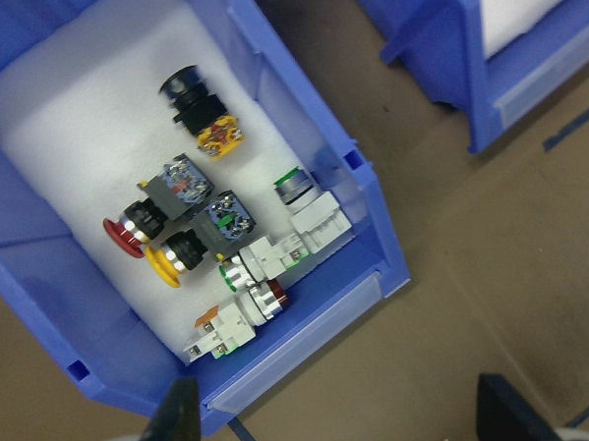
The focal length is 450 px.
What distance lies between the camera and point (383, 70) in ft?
1.173

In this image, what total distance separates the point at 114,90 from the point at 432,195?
0.841 ft

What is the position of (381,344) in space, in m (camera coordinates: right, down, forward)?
(0.070, 0.100, 0.366)

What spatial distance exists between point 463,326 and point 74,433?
12.59 inches

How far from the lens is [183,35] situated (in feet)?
1.106

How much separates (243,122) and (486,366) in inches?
10.99

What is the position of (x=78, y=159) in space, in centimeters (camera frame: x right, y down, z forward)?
(-15.9, -4.5, 33.7)

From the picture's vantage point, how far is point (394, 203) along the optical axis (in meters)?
0.363

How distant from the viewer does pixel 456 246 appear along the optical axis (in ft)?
1.209

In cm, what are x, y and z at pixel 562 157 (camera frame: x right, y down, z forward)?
(22.3, -5.2, 37.2)

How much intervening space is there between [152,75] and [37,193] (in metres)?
0.120

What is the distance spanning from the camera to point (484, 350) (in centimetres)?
37.2

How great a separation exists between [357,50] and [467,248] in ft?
0.599

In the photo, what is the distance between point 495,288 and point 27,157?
14.79 inches

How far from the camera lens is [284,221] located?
347mm

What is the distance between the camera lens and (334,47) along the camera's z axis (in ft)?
1.166

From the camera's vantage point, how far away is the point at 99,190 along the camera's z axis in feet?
1.112

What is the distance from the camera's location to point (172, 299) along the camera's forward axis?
1.138 ft
